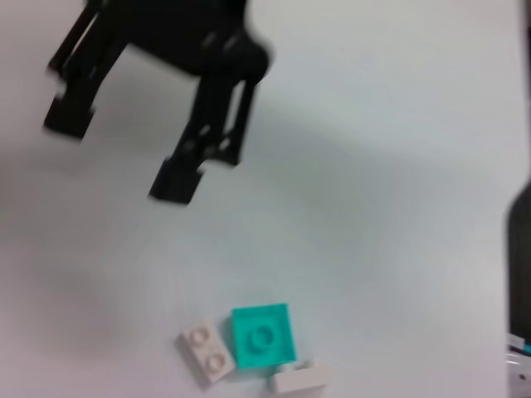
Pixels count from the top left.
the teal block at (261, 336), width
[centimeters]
approx. 3.4 centimeters
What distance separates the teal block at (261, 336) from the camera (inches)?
approx. 10.9 inches
